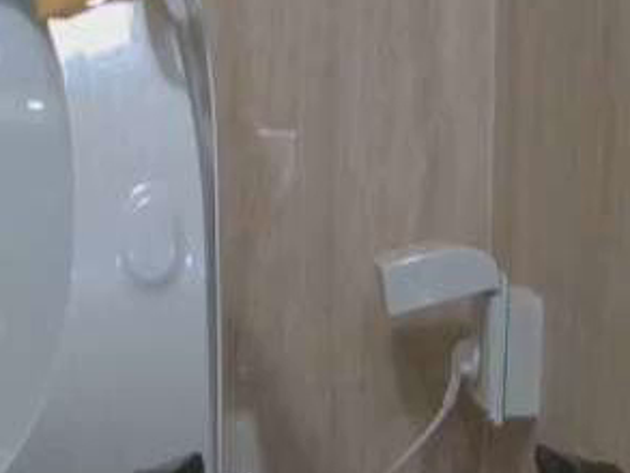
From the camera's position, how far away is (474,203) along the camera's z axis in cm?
74.2

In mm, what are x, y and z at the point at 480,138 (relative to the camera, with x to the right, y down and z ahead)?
(179, -79, 747)

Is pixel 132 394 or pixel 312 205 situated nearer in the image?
pixel 132 394

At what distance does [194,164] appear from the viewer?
41.8 centimetres

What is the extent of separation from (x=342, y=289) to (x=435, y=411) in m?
0.14

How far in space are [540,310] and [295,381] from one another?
9.84 inches

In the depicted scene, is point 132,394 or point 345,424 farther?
point 345,424

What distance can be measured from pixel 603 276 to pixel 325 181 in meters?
0.29

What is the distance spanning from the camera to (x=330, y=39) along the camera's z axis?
742 millimetres

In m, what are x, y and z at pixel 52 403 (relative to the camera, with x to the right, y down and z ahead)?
(-0.142, 0.068, 0.386)

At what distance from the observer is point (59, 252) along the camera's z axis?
477mm

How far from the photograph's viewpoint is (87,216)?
0.42 meters

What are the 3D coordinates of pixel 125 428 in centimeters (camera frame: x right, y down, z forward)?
(-10.0, 7.7, 37.5)

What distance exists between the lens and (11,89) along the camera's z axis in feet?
1.62

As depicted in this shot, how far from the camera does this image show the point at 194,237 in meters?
0.41

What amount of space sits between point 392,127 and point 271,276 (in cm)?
17.3

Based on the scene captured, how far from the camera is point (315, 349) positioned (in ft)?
2.36

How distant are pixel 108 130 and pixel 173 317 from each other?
106 millimetres

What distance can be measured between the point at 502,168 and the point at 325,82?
0.20m

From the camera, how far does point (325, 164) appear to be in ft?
2.41

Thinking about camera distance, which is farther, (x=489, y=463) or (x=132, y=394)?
(x=489, y=463)
